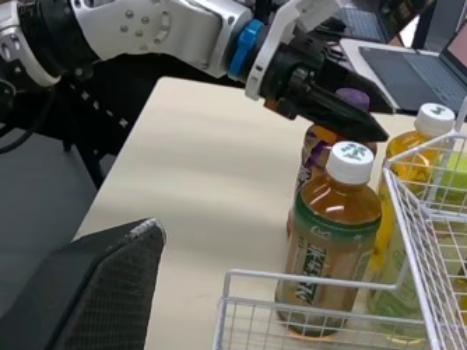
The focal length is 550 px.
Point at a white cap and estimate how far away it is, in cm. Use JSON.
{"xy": [350, 167], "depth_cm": 35.5}
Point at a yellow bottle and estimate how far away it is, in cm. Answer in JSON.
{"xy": [434, 122], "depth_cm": 42.3}
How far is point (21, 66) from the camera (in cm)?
40.6
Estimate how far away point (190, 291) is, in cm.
42.8
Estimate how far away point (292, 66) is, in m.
0.41
